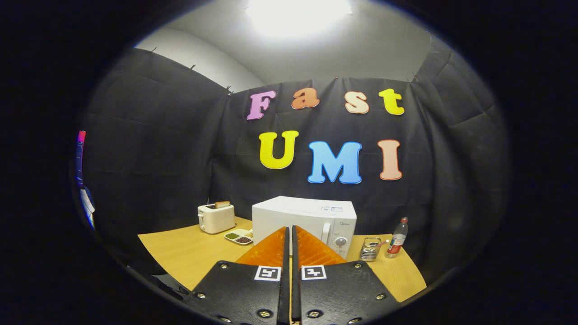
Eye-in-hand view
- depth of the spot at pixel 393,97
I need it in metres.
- 0.842 metres
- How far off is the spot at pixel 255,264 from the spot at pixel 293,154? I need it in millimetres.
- 935 millimetres
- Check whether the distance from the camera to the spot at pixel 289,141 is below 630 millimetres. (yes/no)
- No
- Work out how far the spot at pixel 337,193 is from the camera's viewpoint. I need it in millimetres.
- 864 millimetres
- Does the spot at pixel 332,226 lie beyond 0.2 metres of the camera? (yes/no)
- Yes
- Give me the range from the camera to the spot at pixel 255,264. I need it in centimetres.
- 7.5 centimetres
